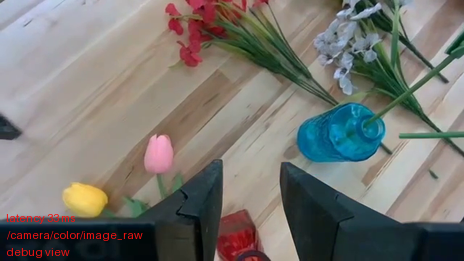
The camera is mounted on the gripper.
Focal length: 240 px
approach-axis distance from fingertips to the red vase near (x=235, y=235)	3.3 inches
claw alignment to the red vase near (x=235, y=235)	Left by 0.3 inches, down by 4.6 inches
